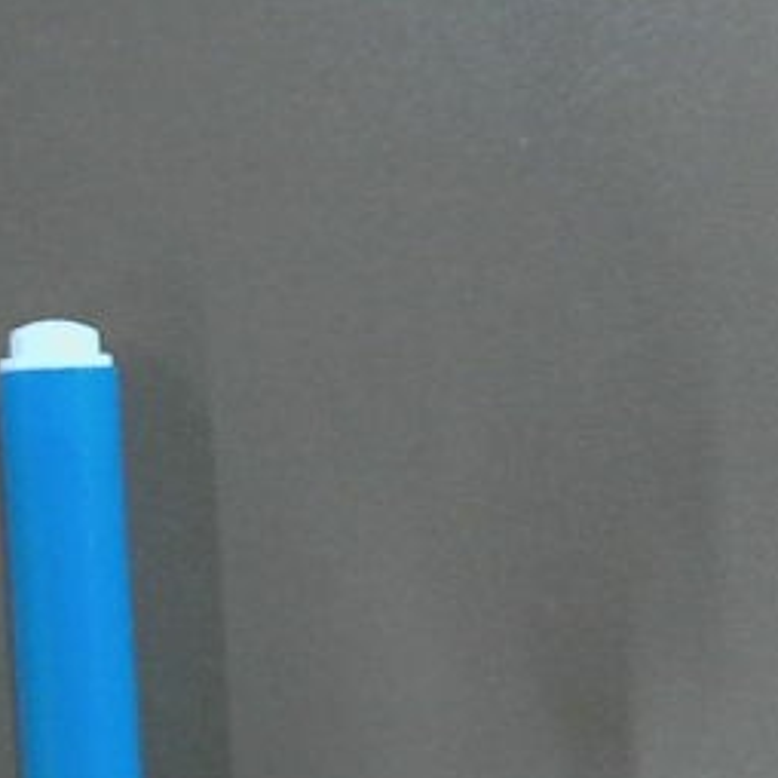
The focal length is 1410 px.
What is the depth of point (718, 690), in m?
0.19
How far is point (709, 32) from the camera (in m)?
0.20
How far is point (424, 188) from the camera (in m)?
0.20
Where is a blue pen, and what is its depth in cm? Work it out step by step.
Pixel: (53, 381)
Edge pixels: (19, 712), (135, 705)
Span in pixels = sqrt((135 - 19)^2 + (712 - 705)^2) = 116 px
True span ≈ 1.5 cm
Depth = focal length * true span / span in pixels = 1410 * 1.5 / 116 = 18.2 cm
